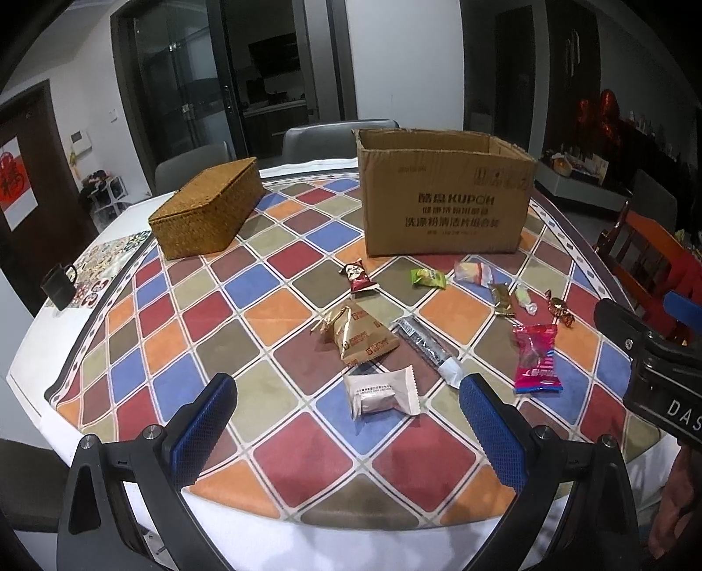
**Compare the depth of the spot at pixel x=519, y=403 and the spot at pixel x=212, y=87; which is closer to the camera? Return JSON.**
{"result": "spot at pixel x=519, y=403"}

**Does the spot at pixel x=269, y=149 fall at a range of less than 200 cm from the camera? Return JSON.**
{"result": false}

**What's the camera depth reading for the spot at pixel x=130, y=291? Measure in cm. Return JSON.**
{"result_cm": 39.2}

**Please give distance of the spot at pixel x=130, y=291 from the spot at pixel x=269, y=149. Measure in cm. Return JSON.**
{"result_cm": 337.1}

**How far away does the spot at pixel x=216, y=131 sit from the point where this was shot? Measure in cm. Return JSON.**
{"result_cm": 136.9}

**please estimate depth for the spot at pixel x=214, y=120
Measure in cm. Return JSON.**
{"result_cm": 130.4}

